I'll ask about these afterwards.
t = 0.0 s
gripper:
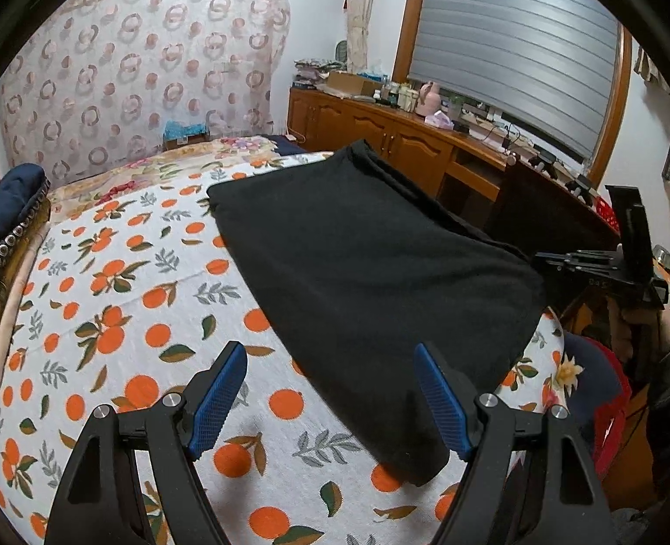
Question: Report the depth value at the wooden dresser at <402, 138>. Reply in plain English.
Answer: Roughly 124.3 centimetres.

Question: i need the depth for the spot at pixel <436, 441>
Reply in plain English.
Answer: Approximately 12.2 centimetres.

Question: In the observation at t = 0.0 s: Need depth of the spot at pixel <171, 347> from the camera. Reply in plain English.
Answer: The depth is 15.4 centimetres.

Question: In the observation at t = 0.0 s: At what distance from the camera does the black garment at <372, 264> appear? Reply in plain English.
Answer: It's about 22.2 centimetres away.

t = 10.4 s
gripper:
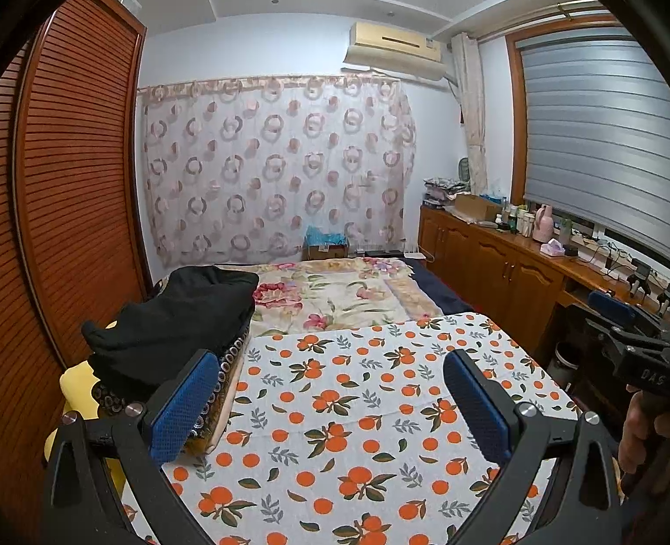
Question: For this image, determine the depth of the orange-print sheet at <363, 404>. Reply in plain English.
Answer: Somewhere near 34.1 centimetres.

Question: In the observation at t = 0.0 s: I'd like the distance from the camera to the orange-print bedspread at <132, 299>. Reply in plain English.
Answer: Roughly 17.2 centimetres.

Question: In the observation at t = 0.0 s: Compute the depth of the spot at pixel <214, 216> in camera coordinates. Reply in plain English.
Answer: Estimated at 26.2 centimetres.

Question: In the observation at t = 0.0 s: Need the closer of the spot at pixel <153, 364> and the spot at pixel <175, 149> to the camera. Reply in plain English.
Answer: The spot at pixel <153, 364> is nearer the lens.

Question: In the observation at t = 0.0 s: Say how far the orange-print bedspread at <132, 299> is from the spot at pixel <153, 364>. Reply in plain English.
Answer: Somewhere around 6.6 centimetres.

